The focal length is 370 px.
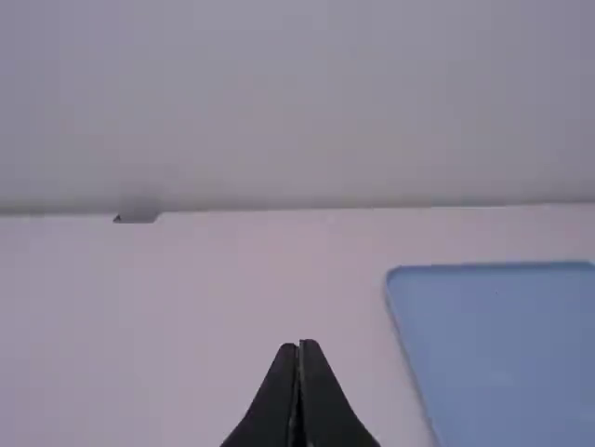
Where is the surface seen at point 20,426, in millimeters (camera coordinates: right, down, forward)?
(-212, 152, 276)

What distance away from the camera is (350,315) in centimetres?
37.6

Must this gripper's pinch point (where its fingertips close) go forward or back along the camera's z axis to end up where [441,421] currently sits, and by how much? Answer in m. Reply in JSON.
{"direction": "forward", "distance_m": 0.178}

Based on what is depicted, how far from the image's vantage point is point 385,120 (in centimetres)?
54.3

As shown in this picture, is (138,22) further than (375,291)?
Yes

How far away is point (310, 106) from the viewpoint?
53.1 centimetres

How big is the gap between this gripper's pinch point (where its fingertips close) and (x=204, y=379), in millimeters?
250

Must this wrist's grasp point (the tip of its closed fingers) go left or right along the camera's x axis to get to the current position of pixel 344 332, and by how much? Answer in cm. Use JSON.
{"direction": "right", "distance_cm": 4.4}

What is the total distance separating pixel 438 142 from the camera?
1.840 ft

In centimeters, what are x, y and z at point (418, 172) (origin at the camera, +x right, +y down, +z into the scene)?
(19.3, -8.8, 58.5)

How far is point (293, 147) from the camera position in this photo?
56.1 cm

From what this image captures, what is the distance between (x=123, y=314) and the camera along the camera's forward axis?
37.8 centimetres

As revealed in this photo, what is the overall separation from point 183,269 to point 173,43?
303 mm

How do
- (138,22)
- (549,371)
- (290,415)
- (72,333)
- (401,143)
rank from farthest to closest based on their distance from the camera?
(401,143) > (138,22) > (72,333) > (549,371) > (290,415)

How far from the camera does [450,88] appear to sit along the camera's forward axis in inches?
20.54

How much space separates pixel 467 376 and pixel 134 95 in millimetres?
537

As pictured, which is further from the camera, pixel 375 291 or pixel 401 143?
pixel 401 143

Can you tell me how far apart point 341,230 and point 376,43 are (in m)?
0.259

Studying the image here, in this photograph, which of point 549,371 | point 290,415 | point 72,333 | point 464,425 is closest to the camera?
point 290,415

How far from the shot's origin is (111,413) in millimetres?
285

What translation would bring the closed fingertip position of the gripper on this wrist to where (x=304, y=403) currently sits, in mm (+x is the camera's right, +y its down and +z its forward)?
(0, -3, -29)

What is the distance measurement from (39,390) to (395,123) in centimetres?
52.5

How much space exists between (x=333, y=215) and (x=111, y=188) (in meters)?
0.362

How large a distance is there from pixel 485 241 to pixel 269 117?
35.2 cm

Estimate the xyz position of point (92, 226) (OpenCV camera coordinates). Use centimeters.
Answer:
(-30.5, -0.2, 53.5)

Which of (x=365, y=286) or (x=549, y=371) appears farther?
(x=365, y=286)

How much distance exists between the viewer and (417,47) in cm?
49.3
